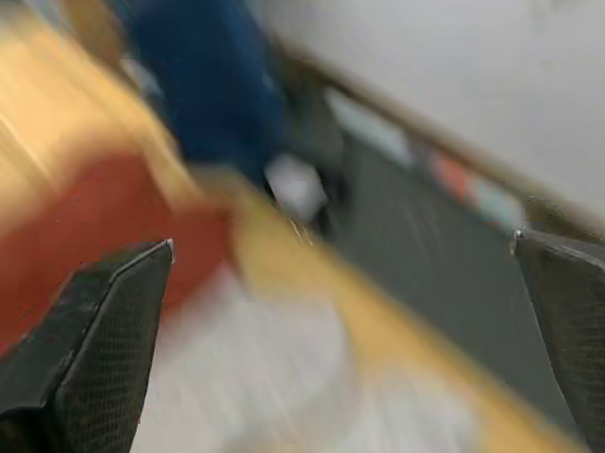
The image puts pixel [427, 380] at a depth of 27.3 cm.
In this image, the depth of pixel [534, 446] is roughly 24.8 cm.
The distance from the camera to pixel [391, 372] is 27.7 cm.
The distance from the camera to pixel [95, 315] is 6.9 cm.
